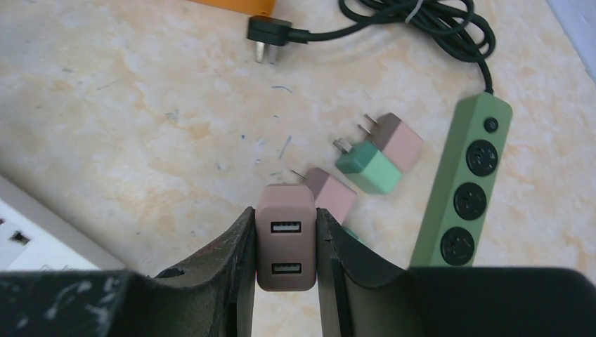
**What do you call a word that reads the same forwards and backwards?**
A palindrome

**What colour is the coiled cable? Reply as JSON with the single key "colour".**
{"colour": "black"}

**Which is closer: the spot at column 347, row 38, the spot at column 263, row 196?**
the spot at column 263, row 196

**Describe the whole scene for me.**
A dark gripper is holding a pinkish-brown plug adapter above a pale, mottled surface. Other pink and green adapters lie just beyond it, with a green power strip and its cord to the right. Part of a white object shows at the left edge, and something orange at the top.

**Is the green power strip at column 464, row 190 located more distant from the camera compared to the pinkish-brown USB plug at column 286, row 239?**
yes

**Distance of the spot at column 353, row 36 from the lens, in mm?**
roughly 303 mm

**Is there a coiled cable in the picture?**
Yes, a cable is bundled up near the top of the picture.

